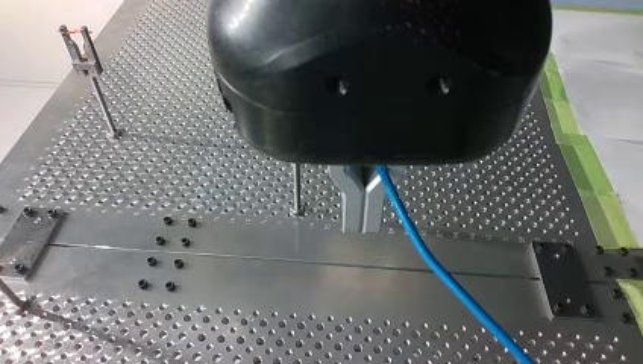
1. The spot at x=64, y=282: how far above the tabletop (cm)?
Its height is 0.0 centimetres.
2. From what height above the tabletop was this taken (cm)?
The camera is at 45.2 centimetres.
